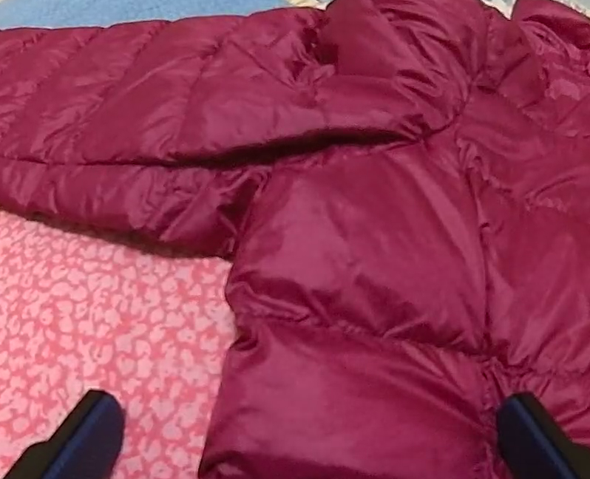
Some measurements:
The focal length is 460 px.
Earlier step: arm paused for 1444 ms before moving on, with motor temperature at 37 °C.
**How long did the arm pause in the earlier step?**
The arm paused for 1444 ms.

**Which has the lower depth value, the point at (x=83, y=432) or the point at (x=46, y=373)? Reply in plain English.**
In the depth comparison of the point at (x=83, y=432) and the point at (x=46, y=373), the closer one is the point at (x=83, y=432).

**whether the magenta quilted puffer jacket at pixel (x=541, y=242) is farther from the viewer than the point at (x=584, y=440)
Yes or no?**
Yes.

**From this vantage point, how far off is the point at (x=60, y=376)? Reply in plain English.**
Looking through the camera, the point at (x=60, y=376) is about 4.3 inches away.

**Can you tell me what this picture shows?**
A magenta quilted puffer jacket lies spread out on pink and white patterned fabric, with a bit of blue material behind it and two dark gripper fingertips at the bottom edge.

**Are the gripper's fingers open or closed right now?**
Open

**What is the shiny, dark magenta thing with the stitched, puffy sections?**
A puffer jacket

